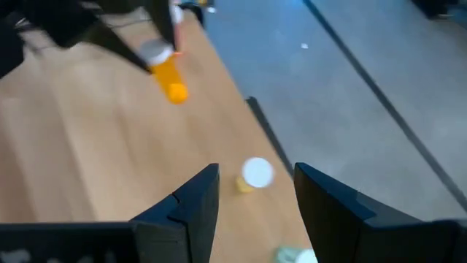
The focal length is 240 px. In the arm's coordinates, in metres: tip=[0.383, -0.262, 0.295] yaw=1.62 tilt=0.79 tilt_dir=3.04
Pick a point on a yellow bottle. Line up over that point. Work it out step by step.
Yellow bottle: at (254, 175)
Where the gripper would land: (226, 208)
Offset right in the image ≈ 0.017 m
Offset up in the image ≈ 0.021 m
Image right, in the arm's axes = (cos(yaw), sin(yaw)) = (cos(1.62), sin(1.62)) = (-0.049, 0.999)
Image up, in the arm's axes = (-sin(yaw), cos(yaw)) = (-0.999, -0.049)
Move = offset right × image right + offset up × image up = 0.017 × (-0.049, 0.999) + 0.021 × (-0.999, -0.049) = (-0.022, 0.016) m
Goal = tip + move = (0.383, -0.262) + (-0.022, 0.016) = (0.361, -0.246) m
Distance to move = √((-0.022)² + 0.016²) = 0.027 m
Already lined up (within 0.02 m)? 0.027 ≥ 0.02, so no
